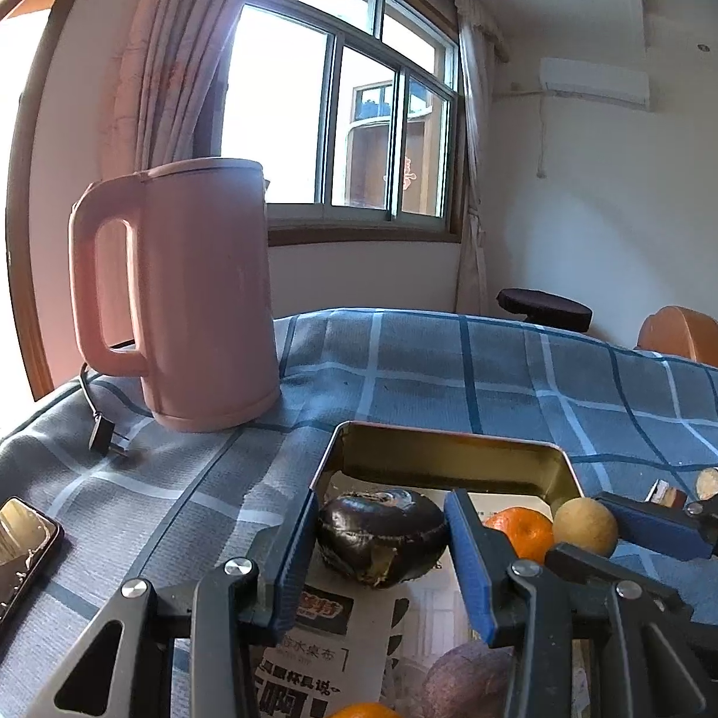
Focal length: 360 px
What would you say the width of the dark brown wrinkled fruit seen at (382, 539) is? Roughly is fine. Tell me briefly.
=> Maybe 4 centimetres.
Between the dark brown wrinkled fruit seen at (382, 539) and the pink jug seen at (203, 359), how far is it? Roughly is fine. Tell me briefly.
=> Roughly 24 centimetres in a straight line.
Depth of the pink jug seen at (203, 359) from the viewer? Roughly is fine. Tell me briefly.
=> 27 centimetres.
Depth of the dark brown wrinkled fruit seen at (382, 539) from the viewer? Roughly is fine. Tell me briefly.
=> Somewhere near 10 centimetres.
